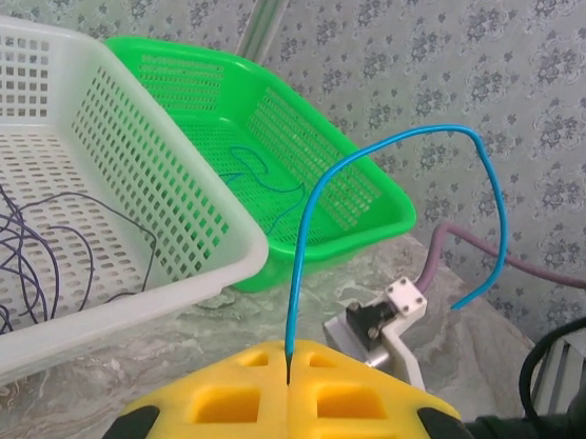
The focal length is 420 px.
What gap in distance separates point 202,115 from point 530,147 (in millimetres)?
474

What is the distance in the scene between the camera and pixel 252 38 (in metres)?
0.805

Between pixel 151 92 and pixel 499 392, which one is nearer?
pixel 499 392

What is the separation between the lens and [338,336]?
23.1 centimetres

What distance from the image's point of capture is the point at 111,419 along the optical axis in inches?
10.51

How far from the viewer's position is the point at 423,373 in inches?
16.97

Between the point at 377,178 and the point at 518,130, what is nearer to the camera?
the point at 377,178

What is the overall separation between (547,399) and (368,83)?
0.524 meters

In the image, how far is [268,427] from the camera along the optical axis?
0.059m

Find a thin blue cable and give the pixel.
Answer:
[303, 231]

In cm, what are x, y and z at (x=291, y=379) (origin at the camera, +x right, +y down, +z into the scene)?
(0.0, 2.8, 7.3)

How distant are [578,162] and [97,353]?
0.612 meters

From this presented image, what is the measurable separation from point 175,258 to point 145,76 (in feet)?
0.959

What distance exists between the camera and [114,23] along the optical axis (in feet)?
1.968

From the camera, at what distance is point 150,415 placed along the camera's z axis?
6.2cm

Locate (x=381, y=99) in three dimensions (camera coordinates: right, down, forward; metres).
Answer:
(0.150, -0.205, 0.704)

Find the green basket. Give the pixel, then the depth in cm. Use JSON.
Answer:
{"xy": [360, 221], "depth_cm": 52.3}

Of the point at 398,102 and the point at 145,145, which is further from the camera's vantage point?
the point at 398,102

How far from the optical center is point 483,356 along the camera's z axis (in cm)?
49.7
